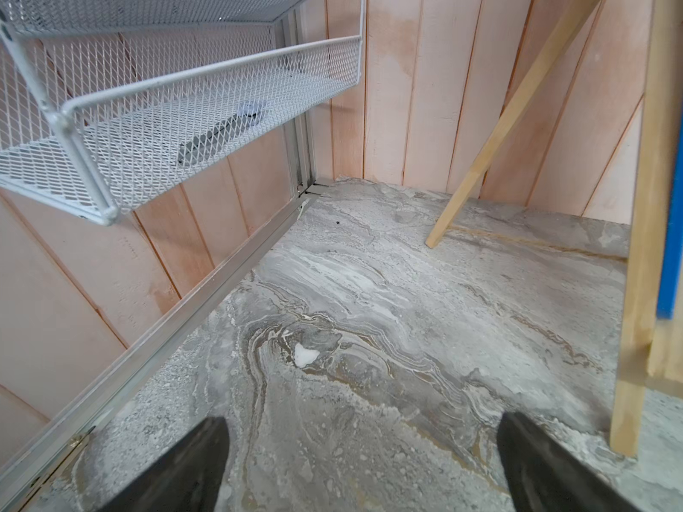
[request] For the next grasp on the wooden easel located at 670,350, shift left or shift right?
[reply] Relative to the end effector, the wooden easel located at 670,350 falls on the right.
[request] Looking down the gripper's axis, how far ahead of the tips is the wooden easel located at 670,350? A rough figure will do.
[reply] Along where the gripper points, the separation between its tips and the wooden easel located at 670,350 is 42 millimeters.
